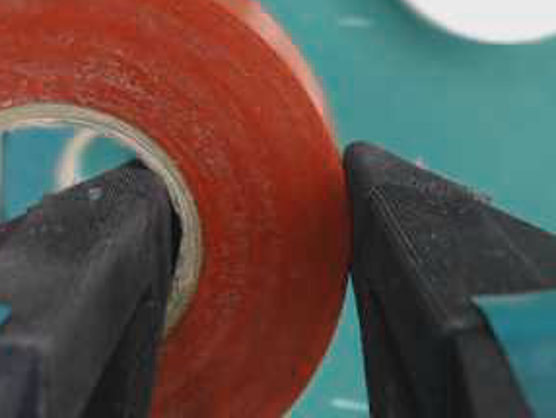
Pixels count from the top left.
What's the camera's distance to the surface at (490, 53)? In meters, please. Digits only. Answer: 0.377
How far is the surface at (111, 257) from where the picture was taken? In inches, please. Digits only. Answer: 4.3
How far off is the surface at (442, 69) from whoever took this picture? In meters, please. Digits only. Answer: 0.377
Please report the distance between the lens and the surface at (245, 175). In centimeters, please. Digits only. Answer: 14.3
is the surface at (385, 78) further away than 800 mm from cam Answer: Nope.
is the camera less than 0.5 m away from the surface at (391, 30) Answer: Yep.
